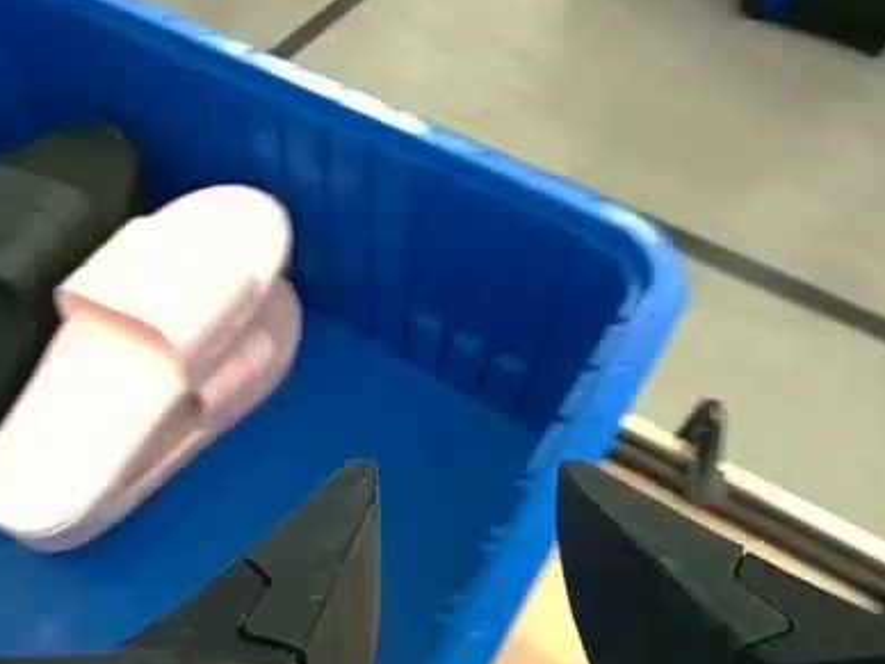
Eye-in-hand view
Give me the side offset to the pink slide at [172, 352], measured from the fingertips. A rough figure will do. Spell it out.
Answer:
Left: fifteen centimetres.
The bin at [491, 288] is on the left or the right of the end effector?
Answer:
Right.
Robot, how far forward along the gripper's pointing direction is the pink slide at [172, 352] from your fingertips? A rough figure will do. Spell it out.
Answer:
Thirty-one centimetres.
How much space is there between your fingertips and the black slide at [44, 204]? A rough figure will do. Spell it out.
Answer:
Forty-four centimetres.
